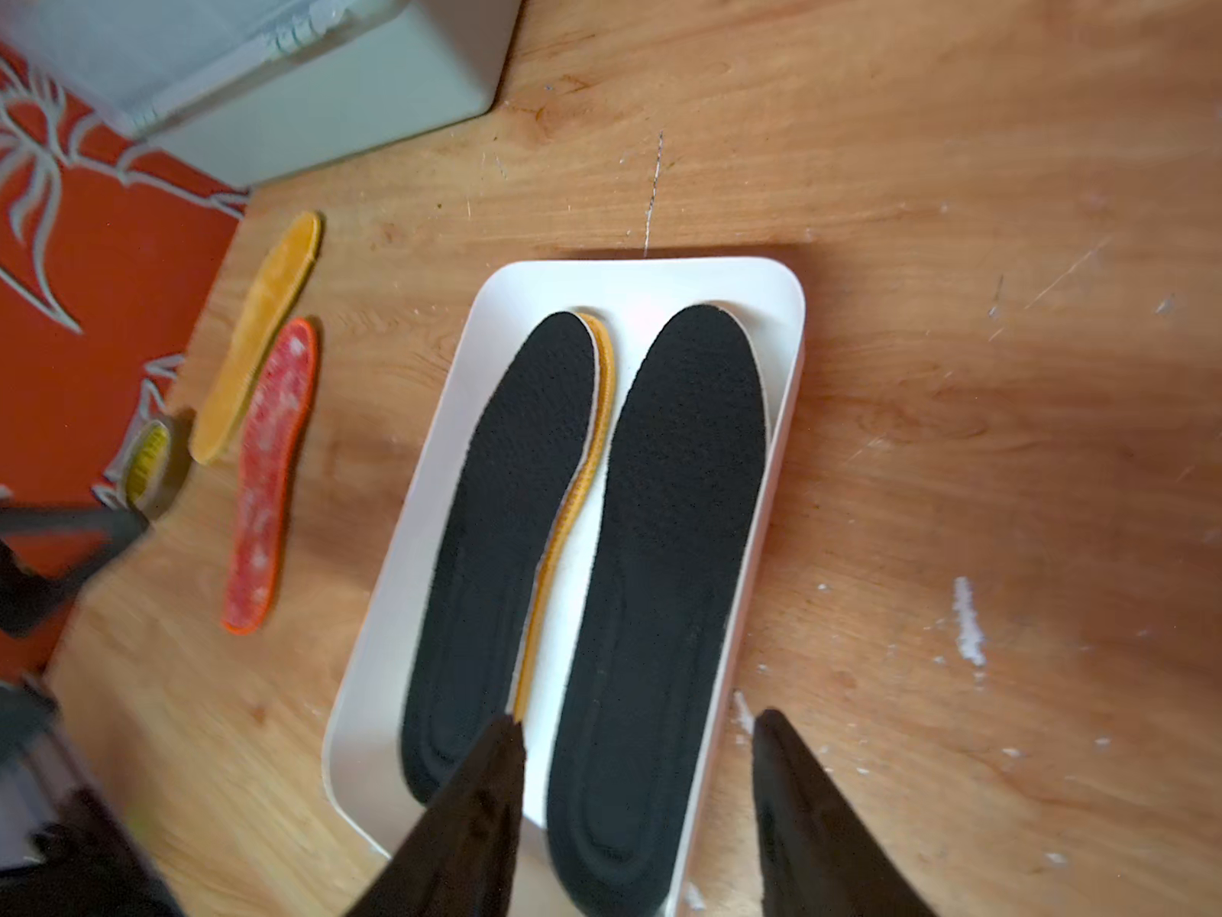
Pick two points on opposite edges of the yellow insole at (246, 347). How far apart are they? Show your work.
Physical size ≈ 24.3 cm
Edge pixels: (194, 459), (311, 212)
Size in pixels = √((311 − 194)² + (459 − 212)²) = 273 px
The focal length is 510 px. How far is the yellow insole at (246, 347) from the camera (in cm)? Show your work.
Distance from the camera = focal length × physical size ÷ size in pixels = 510 × 24.3 ÷ 273 = 45.4 cm
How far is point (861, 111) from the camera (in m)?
0.264
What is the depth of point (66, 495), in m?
0.532
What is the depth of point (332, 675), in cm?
33.0
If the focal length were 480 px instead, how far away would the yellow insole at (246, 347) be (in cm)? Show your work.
Distance from the camera = focal length × physical size ÷ size in pixels = 480 × 24.3 ÷ 273 = 42.7 cm
